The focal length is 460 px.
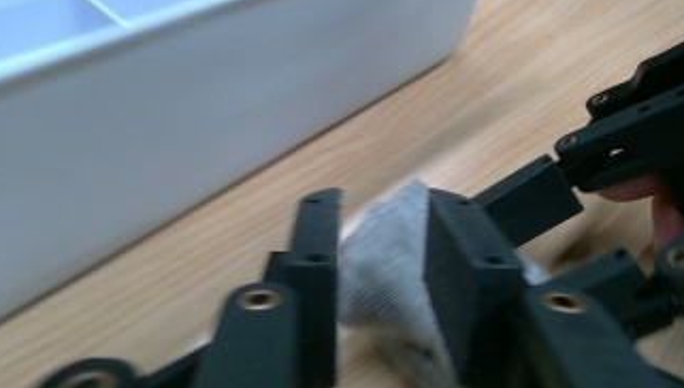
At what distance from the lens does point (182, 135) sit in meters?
0.142

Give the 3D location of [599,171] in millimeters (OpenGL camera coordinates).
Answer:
(83, 7, -149)

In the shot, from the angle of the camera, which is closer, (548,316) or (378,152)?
(548,316)

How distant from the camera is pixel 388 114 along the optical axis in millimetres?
221

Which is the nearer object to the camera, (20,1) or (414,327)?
(414,327)

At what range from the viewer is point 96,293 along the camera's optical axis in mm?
147

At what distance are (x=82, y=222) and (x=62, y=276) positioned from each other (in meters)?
0.022

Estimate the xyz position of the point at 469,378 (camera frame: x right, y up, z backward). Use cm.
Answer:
(2.2, -3.2, -8.0)

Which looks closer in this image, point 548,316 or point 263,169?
point 548,316

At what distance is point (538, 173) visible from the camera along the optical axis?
0.150 metres

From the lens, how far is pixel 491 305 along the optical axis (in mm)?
74

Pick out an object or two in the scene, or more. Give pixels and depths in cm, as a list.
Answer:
- cloth [378, 267]: 11.0 cm

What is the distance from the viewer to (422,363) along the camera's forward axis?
0.134 metres

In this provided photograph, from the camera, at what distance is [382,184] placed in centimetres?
19.0

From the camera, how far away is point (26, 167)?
4.33 inches

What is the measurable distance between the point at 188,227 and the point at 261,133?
43 millimetres

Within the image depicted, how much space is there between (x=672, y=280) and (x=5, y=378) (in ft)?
0.558

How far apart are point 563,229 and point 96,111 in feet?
0.547
